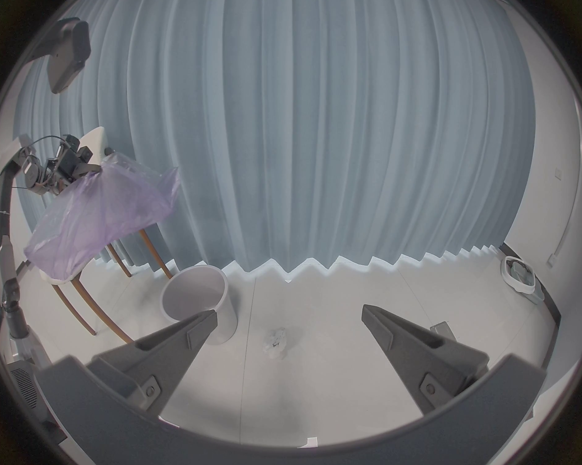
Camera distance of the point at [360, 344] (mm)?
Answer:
Estimated at 466 millimeters.
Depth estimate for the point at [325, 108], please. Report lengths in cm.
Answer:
Roughly 42.3 centimeters from the viewpoint.
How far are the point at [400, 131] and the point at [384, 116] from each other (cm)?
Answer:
Roughly 8.1 centimeters in a straight line.
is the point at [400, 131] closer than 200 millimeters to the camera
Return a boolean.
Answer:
false
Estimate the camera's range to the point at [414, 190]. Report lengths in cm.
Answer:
Depth: 55.7 centimeters.
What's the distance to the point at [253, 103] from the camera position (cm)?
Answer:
42.5 centimeters, roughly.
